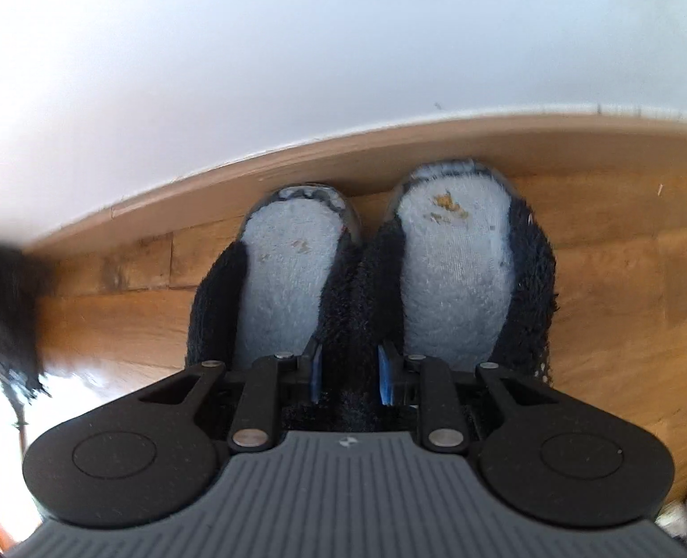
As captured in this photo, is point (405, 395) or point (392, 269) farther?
point (392, 269)

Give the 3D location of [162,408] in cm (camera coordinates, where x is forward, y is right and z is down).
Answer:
(6.4, -4.2, 2.9)

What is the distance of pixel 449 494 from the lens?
0.045m

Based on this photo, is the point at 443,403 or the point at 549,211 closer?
the point at 443,403

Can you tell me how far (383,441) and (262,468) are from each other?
0.96 inches

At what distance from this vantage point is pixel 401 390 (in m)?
0.093

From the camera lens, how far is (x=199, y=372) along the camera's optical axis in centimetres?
8.7

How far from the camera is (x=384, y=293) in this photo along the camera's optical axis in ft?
0.427

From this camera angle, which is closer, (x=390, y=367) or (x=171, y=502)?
(x=171, y=502)

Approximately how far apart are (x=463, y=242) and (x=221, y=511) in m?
0.127

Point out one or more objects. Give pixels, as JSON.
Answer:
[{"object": "skirting", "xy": [300, 164]}]

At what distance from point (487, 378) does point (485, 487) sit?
0.131 feet

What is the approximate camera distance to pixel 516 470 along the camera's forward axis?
4.8cm

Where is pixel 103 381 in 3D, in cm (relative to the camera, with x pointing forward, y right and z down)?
(26.7, -25.0, 10.4)

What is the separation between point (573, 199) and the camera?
0.174 m

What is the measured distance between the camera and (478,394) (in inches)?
3.24

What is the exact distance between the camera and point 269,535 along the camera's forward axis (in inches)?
1.48

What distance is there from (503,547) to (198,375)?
3.34 inches
